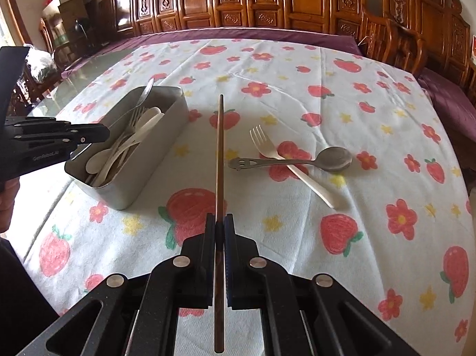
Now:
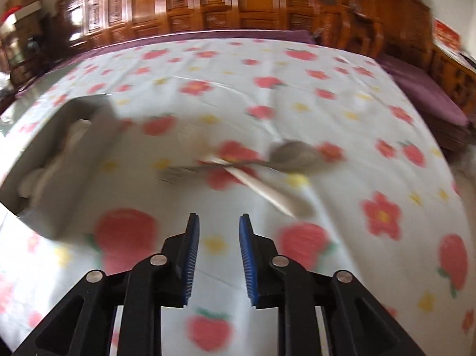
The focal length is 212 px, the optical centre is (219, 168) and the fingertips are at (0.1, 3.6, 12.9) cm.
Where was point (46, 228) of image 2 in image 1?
[118, 200]
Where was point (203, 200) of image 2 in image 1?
[264, 187]
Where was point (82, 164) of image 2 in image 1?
[156, 147]
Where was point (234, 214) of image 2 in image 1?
[289, 200]
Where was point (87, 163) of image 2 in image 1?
[161, 147]
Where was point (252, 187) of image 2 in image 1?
[304, 181]
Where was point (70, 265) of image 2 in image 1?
[139, 232]
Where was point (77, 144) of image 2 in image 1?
[152, 129]
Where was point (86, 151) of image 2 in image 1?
[159, 136]
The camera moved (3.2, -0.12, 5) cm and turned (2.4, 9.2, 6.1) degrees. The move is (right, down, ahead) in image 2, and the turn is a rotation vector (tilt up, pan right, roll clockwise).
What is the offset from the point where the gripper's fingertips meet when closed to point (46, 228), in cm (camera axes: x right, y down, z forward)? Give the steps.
Match in image 1: (118, 200)
Lens distortion: too large to triangulate
Depth ≈ 16.4 cm
Right of the camera ≈ -18.6 cm
Down from the camera ≈ 6.4 cm
From the fingertips = (right, down, depth) - fingertips = (-18.6, 6.4, 16.4) - (0.1, 3.6, 12.9) = (-18.7, 2.8, 3.5) cm
Between the fingers? no
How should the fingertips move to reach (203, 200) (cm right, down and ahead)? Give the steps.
Match in image 1: (264, 187)
Lens distortion: small
Without the rotation = (264, 187) rotated by (-2.4, -9.2, -6.1) degrees = (232, 192)
Parallax in x = 232 - 203 = 29 px
Pixels from centre = 232 - 219 = 13 px
Depth = (focal length · move right - pixels from centre · move ahead) / parallax = (212 · 3.2 - 13 · 5) / 29 = (678.4 - 65) / 29 = 613.4 / 29 = 21.2 cm
Right of the camera = (x - centre x) · depth / focal length = (203 - 219) · 21.2 / 212 = -1.6 cm
Down from the camera = (y - centre y) · depth / focal length = (200 - 168) · 21.2 / 212 = 3.2 cm
From the fingertips = (right, down, depth) - fingertips = (-1.6, 3.2, 21.2) - (0.1, 3.6, 12.9) = (-1.7, -0.4, 8.3) cm
Between the fingers? no
